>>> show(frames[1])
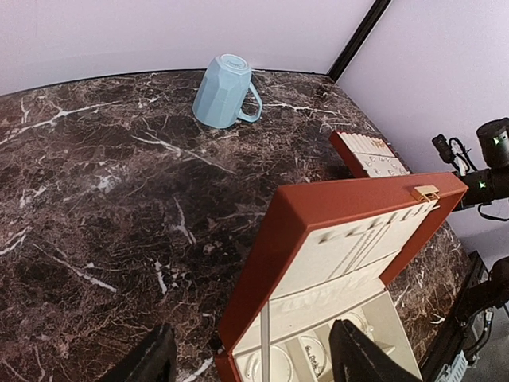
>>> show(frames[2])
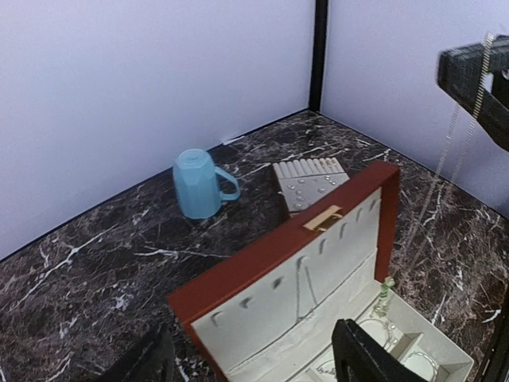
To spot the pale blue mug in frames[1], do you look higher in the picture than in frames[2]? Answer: yes
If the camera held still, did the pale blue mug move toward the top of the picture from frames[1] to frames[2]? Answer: no
